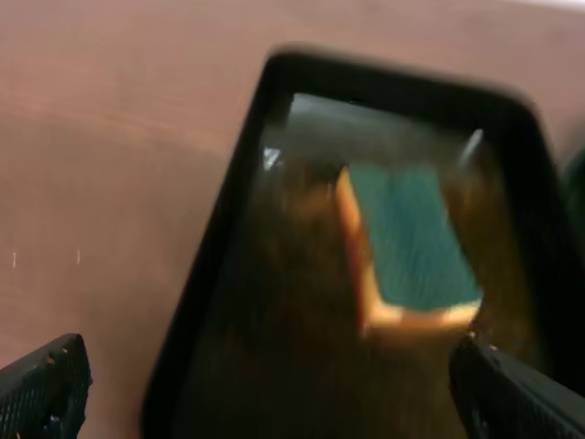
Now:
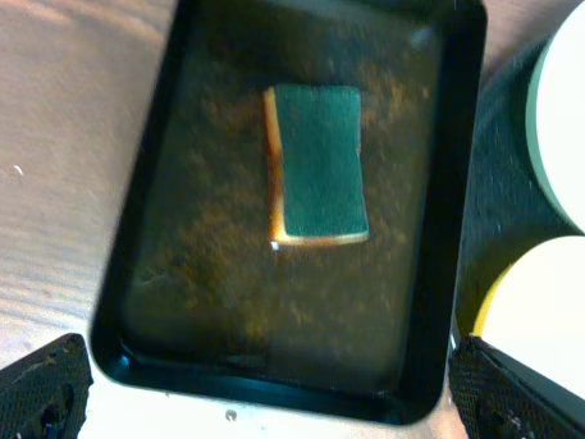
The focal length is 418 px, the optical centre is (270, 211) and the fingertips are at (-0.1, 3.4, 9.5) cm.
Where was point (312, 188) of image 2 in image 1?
[403, 251]
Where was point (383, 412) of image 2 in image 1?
out of view
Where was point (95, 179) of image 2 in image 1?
[158, 265]
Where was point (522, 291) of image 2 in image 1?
out of view
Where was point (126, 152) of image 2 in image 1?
[193, 240]
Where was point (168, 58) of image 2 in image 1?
[239, 151]
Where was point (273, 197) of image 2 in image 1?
[357, 277]
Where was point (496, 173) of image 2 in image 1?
out of view
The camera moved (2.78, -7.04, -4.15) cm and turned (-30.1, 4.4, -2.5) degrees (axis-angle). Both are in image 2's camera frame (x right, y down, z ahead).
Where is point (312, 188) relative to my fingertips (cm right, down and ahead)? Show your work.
In image 1: (403, 251)
Lens distortion: small
Corrected for the turn = (403, 251) rotated by (30.1, -4.4, 2.5) degrees = (381, 27)
Shift in y = 27 - 188 = -161 px
Pixels from centre = 27 - 211 = -184 px
Depth = (focal length · move down - pixels from centre · move ahead) / shift = (418 · (-7.04) - (-184) · (-4.15)) / (-161) = (-2942.72 - 763.6) / (-161) = -3706.32 / (-161) = 23.0 cm
Right of the camera = (x - centre x) · depth / focal length = (312 - 270) · 23.0 / 418 = 2.3 cm
Down from the camera = (y - centre y) · depth / focal length = (188 - 211) · 23.0 / 418 = -1.3 cm
Offset = (right, down, depth) - fingertips = (2.3, -1.3, 23.0) - (-0.1, 3.4, 9.5) = (2.4, -4.7, 13.5) cm
Between the fingers? no
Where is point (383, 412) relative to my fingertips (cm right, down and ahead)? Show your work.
In image 1: out of view, so can't triangulate
Depth by eye ≈ 23.9 cm
Right of the camera ≈ 6.5 cm
Down from the camera ≈ 11.7 cm
Offset = (right, down, depth) - fingertips = (6.5, 11.7, 23.9) - (-0.1, 3.4, 9.5) = (6.6, 8.3, 14.4) cm
Between the fingers? no
